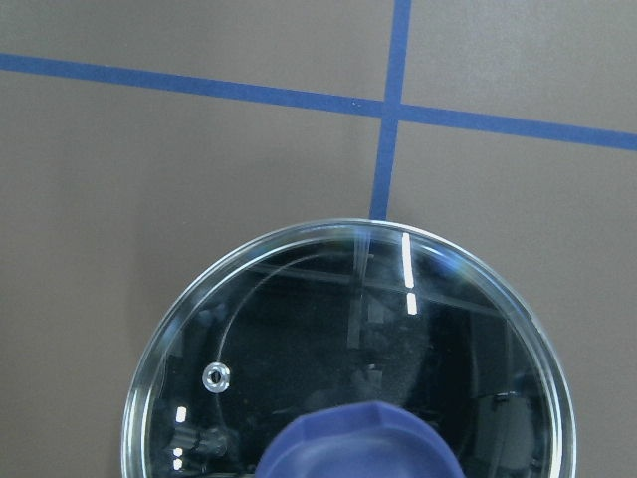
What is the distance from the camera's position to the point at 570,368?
268 mm

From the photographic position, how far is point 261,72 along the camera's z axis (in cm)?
27.5

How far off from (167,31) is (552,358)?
0.268 metres

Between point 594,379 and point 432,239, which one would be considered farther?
point 594,379

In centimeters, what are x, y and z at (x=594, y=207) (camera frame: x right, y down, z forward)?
(16.2, -1.9, 27.0)

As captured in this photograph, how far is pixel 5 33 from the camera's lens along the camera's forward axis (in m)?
0.277

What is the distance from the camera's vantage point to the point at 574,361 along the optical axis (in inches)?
10.56

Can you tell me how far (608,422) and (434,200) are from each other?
0.164 meters

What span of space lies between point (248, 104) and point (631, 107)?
0.227m

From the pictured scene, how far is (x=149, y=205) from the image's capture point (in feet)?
0.895

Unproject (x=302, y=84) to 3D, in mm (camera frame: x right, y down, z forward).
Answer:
(-10, -93, 274)

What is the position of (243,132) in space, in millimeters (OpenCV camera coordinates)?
(-45, -64, 274)

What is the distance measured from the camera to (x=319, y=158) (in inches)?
10.74

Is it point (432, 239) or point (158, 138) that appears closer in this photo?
point (432, 239)

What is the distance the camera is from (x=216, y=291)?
0.207 metres

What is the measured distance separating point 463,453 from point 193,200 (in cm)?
20.1

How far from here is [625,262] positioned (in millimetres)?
269

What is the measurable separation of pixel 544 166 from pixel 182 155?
214mm

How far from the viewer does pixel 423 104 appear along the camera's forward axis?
10.75 inches

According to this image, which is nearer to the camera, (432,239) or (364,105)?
(432,239)
